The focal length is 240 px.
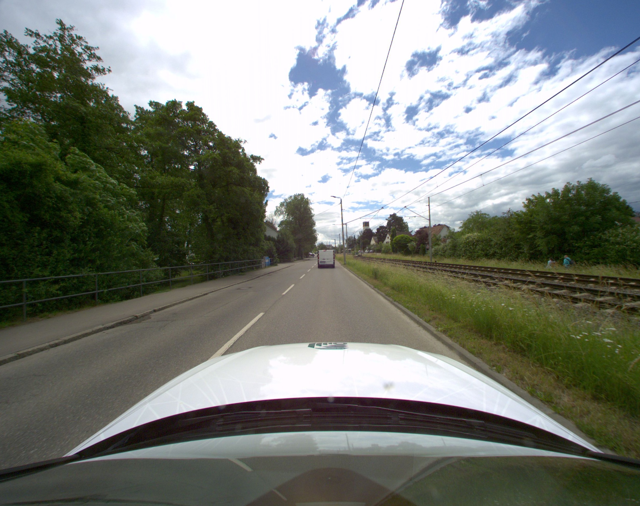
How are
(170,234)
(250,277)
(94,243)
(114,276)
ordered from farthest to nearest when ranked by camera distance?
(170,234) → (250,277) → (114,276) → (94,243)

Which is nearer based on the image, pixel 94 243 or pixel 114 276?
pixel 94 243

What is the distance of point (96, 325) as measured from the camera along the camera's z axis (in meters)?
5.88

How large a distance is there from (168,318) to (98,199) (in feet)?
18.8

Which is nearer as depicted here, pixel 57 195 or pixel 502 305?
pixel 502 305

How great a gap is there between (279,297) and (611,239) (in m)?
24.2

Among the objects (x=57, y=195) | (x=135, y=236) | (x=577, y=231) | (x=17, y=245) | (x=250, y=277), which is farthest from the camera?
(x=577, y=231)

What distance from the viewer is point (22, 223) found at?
653 centimetres

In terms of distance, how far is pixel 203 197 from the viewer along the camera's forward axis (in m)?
17.7

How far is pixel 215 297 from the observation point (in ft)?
31.7

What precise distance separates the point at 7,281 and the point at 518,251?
3521 cm

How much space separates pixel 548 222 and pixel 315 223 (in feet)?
182

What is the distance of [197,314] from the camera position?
6626 millimetres

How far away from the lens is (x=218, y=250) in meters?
20.1

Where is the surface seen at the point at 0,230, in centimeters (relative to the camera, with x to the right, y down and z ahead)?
(-899, -57, 665)

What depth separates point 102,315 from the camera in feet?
22.4

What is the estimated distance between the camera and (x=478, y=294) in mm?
4339

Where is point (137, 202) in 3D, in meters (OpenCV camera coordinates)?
(-8.62, -2.21, 11.02)

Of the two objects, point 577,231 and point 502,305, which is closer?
point 502,305

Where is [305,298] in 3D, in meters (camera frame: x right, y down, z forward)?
(-0.64, 1.59, 8.23)

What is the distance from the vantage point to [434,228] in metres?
76.2

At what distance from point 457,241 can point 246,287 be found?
37.0 meters

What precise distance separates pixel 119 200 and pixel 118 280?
3.46 meters
